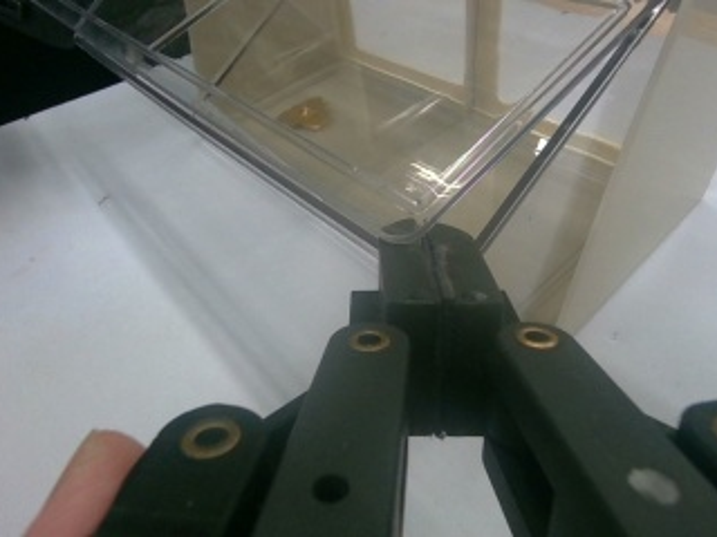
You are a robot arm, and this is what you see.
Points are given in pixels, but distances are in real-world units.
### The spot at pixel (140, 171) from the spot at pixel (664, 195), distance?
around 27.8 cm

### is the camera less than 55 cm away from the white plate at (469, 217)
no white plate in this image

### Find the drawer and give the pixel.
(361, 110)

